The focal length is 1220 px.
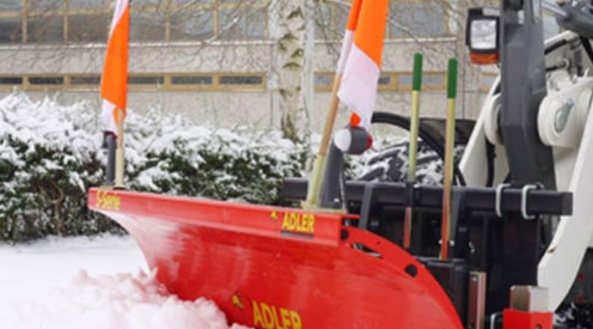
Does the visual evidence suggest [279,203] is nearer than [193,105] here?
Yes

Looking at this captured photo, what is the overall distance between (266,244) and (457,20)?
10425 millimetres

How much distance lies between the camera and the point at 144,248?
472 centimetres

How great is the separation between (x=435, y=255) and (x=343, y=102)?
141 centimetres

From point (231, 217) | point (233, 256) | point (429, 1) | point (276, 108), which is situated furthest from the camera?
point (276, 108)

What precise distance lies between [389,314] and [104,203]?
1.26 metres

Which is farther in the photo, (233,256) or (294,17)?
(294,17)

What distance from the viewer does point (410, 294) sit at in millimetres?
3531

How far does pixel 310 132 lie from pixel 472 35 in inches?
303

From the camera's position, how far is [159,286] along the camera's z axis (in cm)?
458

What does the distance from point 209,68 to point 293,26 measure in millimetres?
8600

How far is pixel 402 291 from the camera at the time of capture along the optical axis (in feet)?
11.6

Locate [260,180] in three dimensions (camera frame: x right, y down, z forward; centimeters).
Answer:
(-34, 14, 1132)

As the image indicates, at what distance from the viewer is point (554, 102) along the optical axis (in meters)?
4.93

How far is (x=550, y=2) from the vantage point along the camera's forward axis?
507 centimetres

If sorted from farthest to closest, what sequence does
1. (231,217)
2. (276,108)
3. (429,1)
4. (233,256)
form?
(276,108)
(429,1)
(233,256)
(231,217)

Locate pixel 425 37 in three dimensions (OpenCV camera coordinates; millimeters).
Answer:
(1651, -1627, 15634)

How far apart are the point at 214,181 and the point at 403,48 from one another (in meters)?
8.77

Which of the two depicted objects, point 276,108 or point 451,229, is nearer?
point 451,229

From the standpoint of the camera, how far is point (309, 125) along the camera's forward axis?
1299 centimetres

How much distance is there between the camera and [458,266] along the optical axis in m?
3.72

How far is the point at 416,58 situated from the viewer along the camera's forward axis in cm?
346

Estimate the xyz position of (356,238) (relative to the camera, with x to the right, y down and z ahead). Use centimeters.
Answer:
(16, 20, 330)
